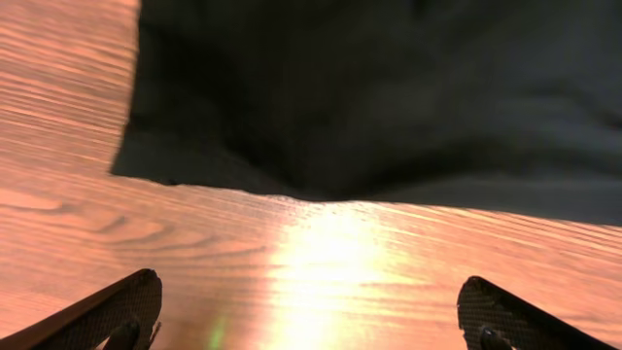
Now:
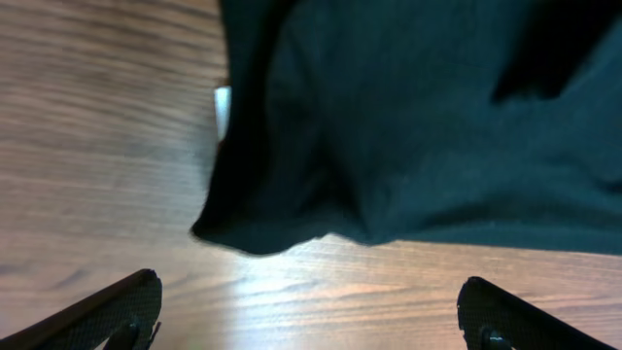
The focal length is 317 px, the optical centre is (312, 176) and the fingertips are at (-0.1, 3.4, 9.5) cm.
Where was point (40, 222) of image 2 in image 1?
[92, 166]
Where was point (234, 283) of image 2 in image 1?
[254, 251]
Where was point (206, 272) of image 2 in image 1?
[228, 235]
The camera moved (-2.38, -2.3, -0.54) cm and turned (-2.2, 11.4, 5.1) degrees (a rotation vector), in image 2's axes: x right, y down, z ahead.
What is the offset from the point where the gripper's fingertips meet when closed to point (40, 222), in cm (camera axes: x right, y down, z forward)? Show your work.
In image 1: (92, 166)
Lens distortion: small
Without the rotation = (92, 166) rotated by (2.2, -11.4, -5.1) degrees = (-19, 177)
Shift in x = -19 - 40 = -59 px
Pixels from centre = -19 - 312 = -331 px
Depth = (focal length * move right - pixels from centre * move ahead) / shift = (317 * (-2.38) - (-331) * (-0.54)) / (-59) = (-754.46 - 178.74) / (-59) = -933.2 / (-59) = 15.8 cm
Right of the camera ~ -13.8 cm
Down from the camera ~ 2.3 cm
From the fingertips = (right, down, depth) - fingertips = (-13.8, 2.3, 15.8) - (-0.1, 3.4, 9.5) = (-13.7, -1.1, 6.3) cm
If I closed now, would that point be between the fingertips? no
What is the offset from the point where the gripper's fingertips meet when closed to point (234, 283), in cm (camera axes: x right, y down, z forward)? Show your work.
In image 1: (254, 251)
Lens distortion: small
Without the rotation = (254, 251) rotated by (2.2, -11.4, -5.1) degrees = (193, 250)
Shift in x = 193 - 234 = -41 px
Pixels from centre = 193 - 312 = -119 px
Depth = (focal length * move right - pixels from centre * move ahead) / shift = (317 * (-2.38) - (-119) * (-0.54)) / (-41) = (-754.46 - 64.26) / (-41) = -818.72 / (-41) = 20.0 cm
Right of the camera = (x - centre x) * depth / focal length = (234 - 312) * 20.0 / 317 = -4.9 cm
Down from the camera = (y - centre y) * depth / focal length = (283 - 176) * 20.0 / 317 = 6.8 cm
From the fingertips = (right, down, depth) - fingertips = (-4.9, 6.8, 20.0) - (-0.1, 3.4, 9.5) = (-4.8, 3.4, 10.5) cm
If I closed now, would that point be between the fingertips? no
